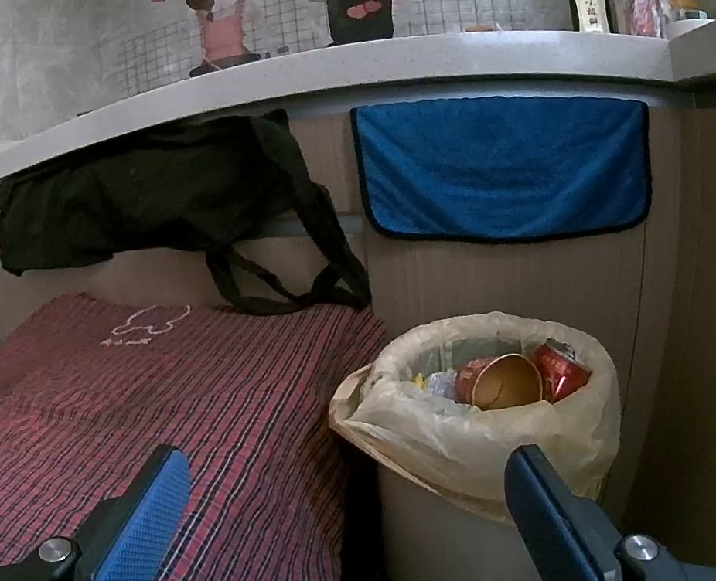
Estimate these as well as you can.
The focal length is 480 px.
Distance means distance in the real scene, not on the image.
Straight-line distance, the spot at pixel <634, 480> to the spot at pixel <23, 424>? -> around 0.837 meters
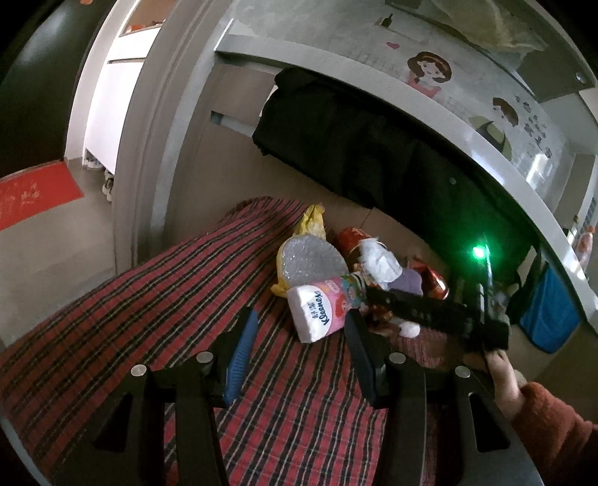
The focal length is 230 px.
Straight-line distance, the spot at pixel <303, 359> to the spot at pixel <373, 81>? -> around 0.436 meters
